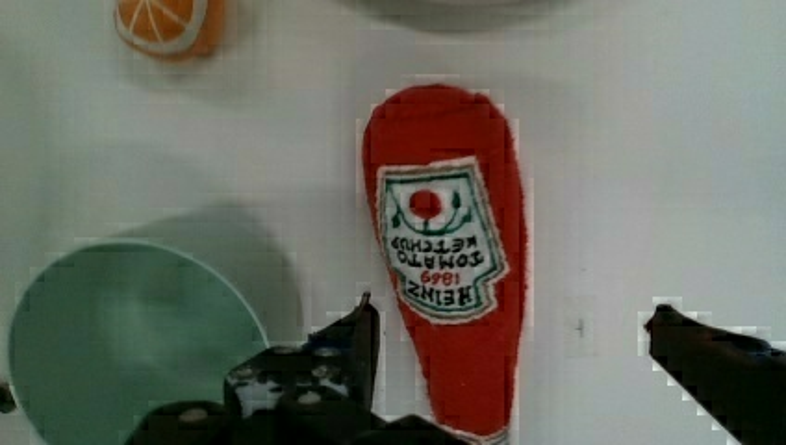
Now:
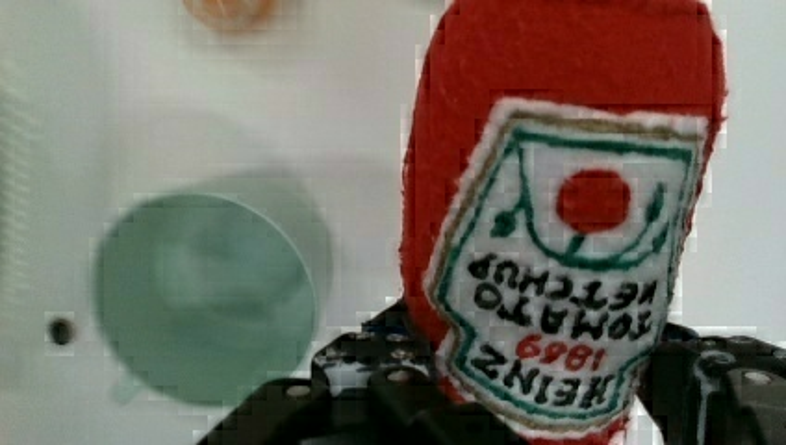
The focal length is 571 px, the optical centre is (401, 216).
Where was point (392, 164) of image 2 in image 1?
hidden
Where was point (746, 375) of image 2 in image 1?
on the gripper
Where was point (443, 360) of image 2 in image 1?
moved
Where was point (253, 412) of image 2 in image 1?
on the gripper
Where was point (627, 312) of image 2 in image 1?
moved
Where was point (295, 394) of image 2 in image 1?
on the gripper
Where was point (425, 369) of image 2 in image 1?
on the gripper
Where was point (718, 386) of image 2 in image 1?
on the gripper
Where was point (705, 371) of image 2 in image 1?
on the gripper
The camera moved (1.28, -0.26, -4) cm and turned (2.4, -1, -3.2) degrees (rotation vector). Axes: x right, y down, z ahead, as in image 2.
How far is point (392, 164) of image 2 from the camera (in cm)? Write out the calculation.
In image 1: hidden, so can't triangulate
Depth by eye: about 34.8 cm
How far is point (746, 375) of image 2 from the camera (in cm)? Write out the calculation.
In image 1: it moves with the camera, so can't triangulate
Depth by eye: about 11.2 cm
